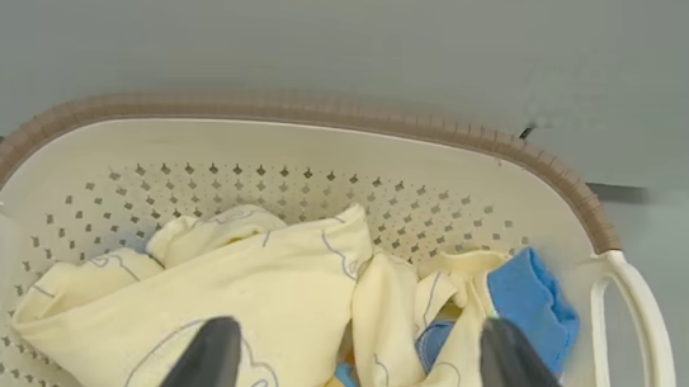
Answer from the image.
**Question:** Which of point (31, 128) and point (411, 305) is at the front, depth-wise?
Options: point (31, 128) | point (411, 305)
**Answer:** point (31, 128)

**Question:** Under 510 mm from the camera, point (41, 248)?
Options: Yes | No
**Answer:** Yes

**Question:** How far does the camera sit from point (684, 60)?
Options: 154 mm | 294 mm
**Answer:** 294 mm

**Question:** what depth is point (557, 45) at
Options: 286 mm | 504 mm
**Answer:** 286 mm

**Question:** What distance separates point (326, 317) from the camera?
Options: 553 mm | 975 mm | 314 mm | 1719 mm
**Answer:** 314 mm

